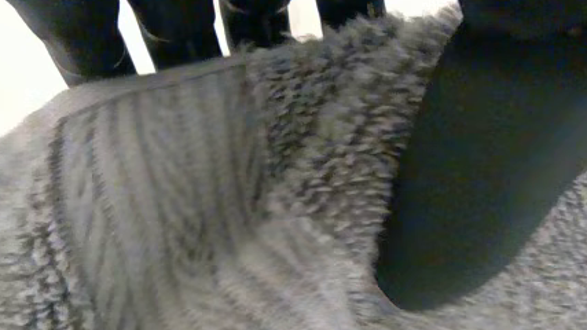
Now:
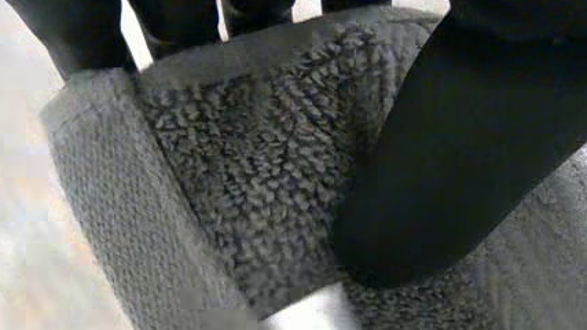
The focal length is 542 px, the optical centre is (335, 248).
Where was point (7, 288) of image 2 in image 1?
out of view
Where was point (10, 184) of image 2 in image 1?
out of view
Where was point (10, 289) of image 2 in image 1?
out of view
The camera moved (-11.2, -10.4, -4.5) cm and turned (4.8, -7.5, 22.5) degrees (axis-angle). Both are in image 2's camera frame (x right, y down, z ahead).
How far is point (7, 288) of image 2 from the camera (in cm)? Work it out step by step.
Match in image 1: out of view, so can't triangulate
Estimated depth: about 59.2 cm
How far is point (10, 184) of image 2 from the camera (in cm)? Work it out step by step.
Match in image 1: out of view, so can't triangulate
Estimated depth: about 59.9 cm
